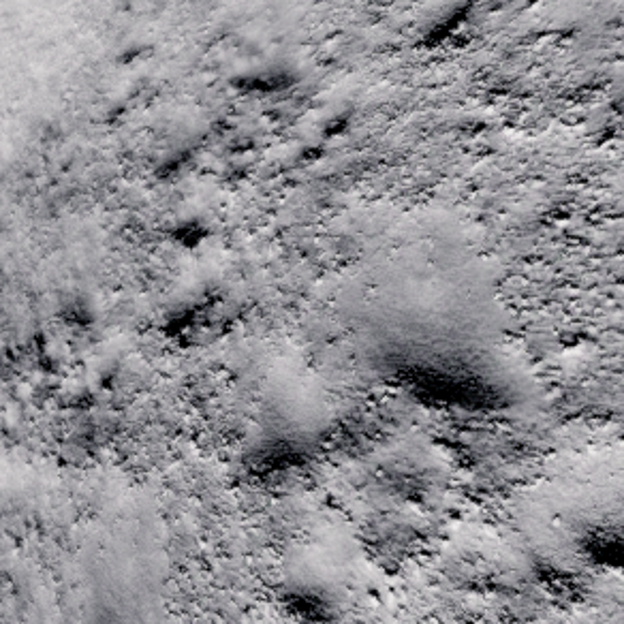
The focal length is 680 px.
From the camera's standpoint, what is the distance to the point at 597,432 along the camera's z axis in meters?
4.23

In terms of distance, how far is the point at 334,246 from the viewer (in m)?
6.15

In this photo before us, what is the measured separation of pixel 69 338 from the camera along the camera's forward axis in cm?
909

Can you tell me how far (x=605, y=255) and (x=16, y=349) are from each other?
8.41 metres

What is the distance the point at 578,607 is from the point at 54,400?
677 centimetres

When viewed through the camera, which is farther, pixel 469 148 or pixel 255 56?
pixel 255 56

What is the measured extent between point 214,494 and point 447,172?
11.6ft

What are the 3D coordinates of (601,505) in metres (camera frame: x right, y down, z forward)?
(1.58, 1.01, 4.15)

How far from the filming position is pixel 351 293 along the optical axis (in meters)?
5.87

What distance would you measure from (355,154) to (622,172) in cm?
250

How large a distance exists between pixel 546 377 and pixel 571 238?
91 centimetres

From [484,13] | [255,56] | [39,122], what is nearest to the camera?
[484,13]

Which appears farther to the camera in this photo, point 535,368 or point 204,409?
point 204,409

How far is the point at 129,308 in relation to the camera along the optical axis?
27.3 feet

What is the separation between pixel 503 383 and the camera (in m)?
4.71

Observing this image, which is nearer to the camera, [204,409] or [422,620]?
[422,620]

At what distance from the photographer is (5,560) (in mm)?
8807

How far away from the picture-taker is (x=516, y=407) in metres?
4.61

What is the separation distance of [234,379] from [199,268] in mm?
1482

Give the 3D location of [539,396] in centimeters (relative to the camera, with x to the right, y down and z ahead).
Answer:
(139, 47, 452)

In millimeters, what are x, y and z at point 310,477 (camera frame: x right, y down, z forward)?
(-29, 1240, 5739)

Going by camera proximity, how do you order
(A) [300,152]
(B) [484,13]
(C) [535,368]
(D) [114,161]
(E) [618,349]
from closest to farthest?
(E) [618,349], (C) [535,368], (B) [484,13], (A) [300,152], (D) [114,161]

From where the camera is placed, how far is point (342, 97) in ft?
21.4
